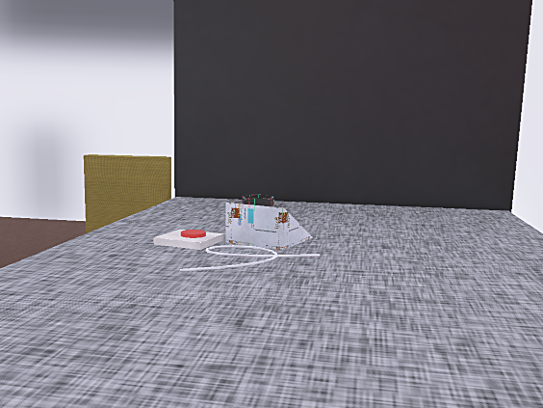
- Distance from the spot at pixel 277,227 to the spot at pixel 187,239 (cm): 14.6
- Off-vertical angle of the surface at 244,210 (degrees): 0
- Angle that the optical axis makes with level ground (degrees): 8
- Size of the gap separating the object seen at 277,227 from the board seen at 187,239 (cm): 1.0
